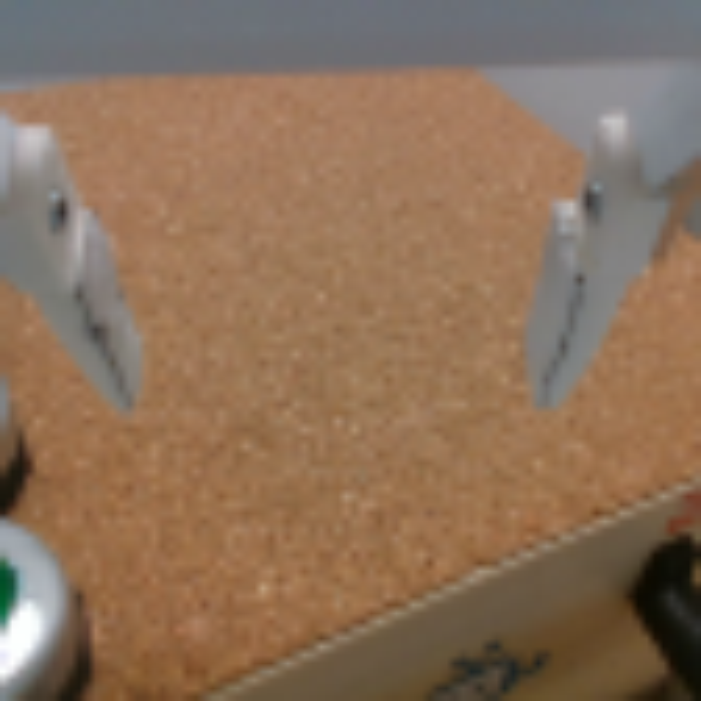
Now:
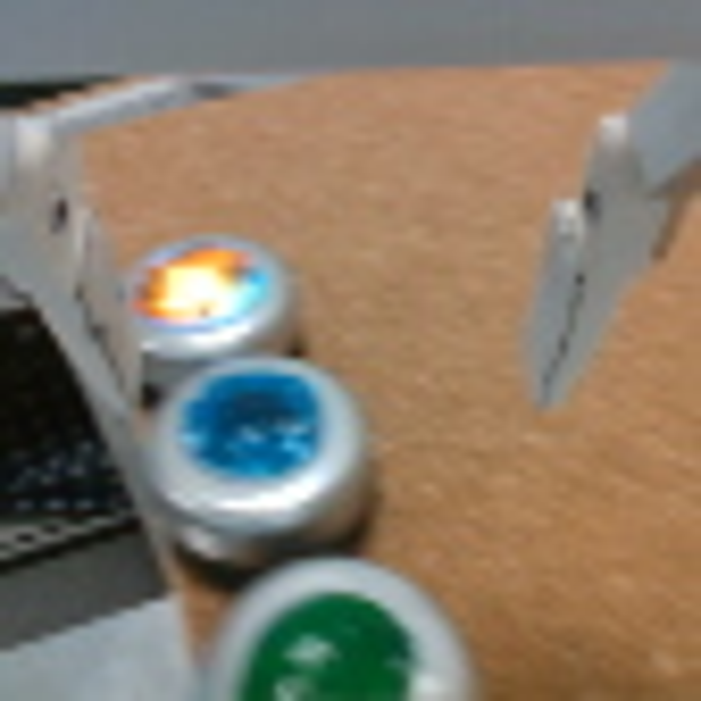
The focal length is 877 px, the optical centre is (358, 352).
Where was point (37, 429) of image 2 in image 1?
out of view
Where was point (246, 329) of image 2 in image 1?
out of view
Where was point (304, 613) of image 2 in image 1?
out of view
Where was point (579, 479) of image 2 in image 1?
[223, 451]
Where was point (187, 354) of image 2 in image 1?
out of view
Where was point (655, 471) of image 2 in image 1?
[287, 442]
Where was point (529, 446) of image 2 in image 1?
[183, 424]
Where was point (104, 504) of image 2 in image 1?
out of view
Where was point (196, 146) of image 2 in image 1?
out of view
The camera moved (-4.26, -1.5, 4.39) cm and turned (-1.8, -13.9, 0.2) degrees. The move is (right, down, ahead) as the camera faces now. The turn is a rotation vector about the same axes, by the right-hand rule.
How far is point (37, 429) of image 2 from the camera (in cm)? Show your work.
Same point in image 1: out of view, so can't triangulate
Depth by eye ≈ 205.1 cm
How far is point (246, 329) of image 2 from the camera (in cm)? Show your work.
Same point in image 1: out of view, so can't triangulate
Depth by eye ≈ 30.4 cm
